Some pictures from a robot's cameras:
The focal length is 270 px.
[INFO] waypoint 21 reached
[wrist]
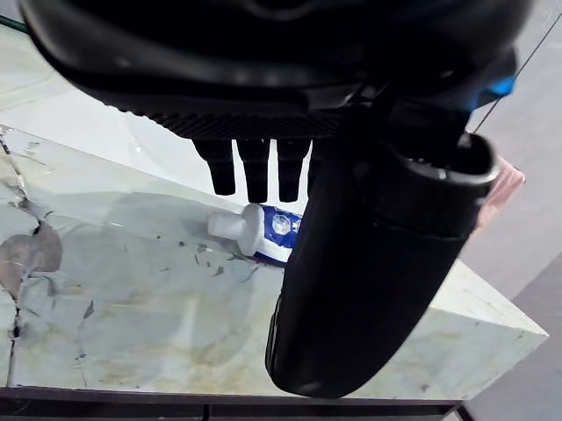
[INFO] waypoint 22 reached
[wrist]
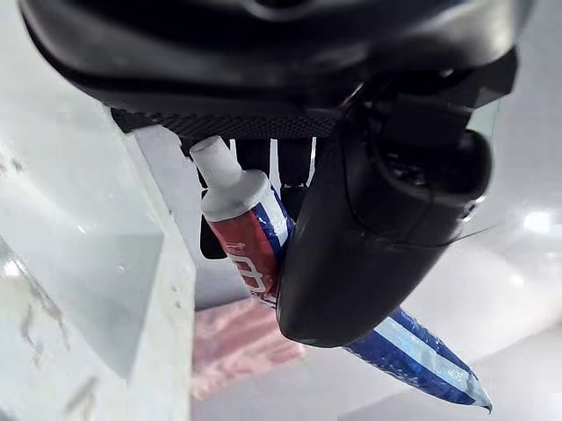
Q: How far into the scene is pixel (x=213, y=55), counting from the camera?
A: Somewhere near 4.5 centimetres.
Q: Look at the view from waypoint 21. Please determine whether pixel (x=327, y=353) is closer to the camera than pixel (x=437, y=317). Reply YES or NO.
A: YES
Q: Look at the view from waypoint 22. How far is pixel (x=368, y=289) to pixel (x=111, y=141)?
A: The distance is about 47.2 centimetres.
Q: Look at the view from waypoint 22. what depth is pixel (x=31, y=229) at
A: 36.5 centimetres.
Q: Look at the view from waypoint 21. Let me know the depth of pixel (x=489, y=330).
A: Pixel (x=489, y=330) sits about 30.2 centimetres away.
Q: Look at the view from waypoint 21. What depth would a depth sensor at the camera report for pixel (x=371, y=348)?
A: The camera is 6.8 centimetres from pixel (x=371, y=348).
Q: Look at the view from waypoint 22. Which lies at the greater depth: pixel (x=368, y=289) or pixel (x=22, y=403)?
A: Pixel (x=22, y=403) is more distant.
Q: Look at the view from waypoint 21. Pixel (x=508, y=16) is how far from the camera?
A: 3.9 centimetres.
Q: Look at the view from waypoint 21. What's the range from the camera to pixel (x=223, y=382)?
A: The camera is 22.0 centimetres from pixel (x=223, y=382).
